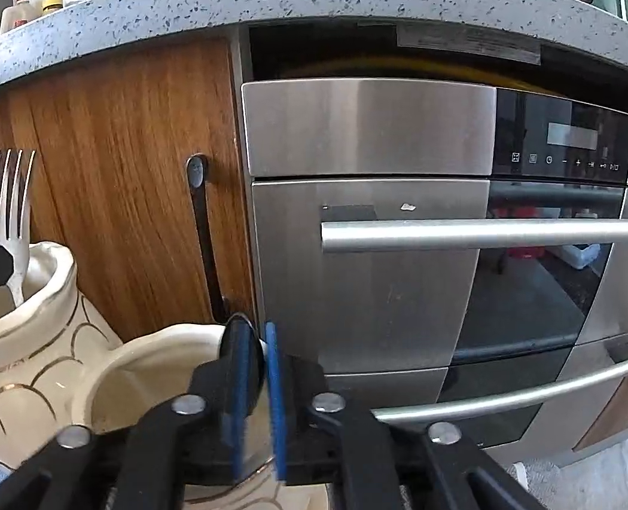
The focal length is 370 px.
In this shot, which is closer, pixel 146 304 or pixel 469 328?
pixel 146 304

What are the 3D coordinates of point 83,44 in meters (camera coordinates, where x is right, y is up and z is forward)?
(-0.157, 0.151, 0.191)

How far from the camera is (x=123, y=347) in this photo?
0.434 feet

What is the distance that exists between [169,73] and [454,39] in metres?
0.290

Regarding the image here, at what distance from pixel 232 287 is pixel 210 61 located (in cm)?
19.2

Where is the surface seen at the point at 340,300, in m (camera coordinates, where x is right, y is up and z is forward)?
(0.025, -0.041, 0.334)

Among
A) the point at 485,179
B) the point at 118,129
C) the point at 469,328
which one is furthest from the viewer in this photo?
the point at 469,328

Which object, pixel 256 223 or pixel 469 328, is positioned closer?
pixel 256 223

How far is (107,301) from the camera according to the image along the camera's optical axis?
0.329 metres

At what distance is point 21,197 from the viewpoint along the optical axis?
0.126 metres

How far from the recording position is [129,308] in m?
0.334

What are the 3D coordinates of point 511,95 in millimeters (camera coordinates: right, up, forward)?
(166, 125, 249)

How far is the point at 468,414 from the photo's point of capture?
354 millimetres

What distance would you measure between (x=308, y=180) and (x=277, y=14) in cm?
12.8

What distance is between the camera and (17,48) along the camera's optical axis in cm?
18.2

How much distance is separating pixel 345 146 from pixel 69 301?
21.6 centimetres

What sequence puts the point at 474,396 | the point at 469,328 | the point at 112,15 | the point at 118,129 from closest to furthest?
the point at 112,15
the point at 118,129
the point at 469,328
the point at 474,396

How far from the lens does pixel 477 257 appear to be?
1.040 feet

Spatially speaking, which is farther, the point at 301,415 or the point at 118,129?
the point at 118,129

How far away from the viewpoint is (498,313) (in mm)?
351

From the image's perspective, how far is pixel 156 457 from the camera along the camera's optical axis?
5.9cm

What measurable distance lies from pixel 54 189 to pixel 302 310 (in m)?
0.259

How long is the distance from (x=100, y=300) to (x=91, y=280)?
0.99 inches
